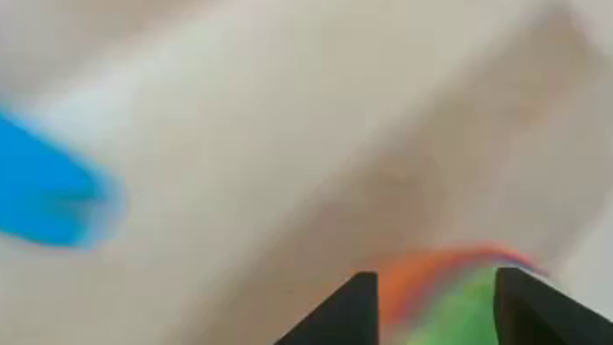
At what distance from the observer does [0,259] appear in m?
0.20

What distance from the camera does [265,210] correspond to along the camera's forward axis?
0.23 meters

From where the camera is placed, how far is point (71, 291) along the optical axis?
20.8 cm

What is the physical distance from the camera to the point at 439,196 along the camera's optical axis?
26.2 centimetres

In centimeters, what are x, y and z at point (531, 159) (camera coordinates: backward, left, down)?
(-28.2, -11.6, -0.7)

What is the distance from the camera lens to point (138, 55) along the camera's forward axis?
0.22 m

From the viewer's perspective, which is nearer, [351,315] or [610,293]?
[351,315]

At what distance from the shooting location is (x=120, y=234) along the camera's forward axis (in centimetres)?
21.5

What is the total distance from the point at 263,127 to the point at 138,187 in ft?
0.17

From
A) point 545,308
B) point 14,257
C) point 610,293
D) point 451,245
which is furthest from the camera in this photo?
point 610,293

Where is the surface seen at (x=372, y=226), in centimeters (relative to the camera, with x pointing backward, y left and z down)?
(-24.9, -3.0, 2.4)

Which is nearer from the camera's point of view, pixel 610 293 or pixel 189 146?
pixel 189 146

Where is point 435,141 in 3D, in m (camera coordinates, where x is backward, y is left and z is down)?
(-0.264, -0.061, -0.014)

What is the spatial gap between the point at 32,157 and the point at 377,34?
14.6cm

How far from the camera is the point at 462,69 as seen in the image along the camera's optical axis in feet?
0.89

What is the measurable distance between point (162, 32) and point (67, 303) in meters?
0.10

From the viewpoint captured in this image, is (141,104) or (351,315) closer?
(351,315)

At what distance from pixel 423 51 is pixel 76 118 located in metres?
0.15

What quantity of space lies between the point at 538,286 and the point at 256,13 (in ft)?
0.59

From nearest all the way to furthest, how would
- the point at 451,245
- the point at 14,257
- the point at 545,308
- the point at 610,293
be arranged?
the point at 545,308
the point at 14,257
the point at 451,245
the point at 610,293

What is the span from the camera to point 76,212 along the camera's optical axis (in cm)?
20.7

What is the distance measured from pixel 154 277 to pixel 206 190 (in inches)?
1.47

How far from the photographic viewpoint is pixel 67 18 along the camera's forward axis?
21.5 centimetres
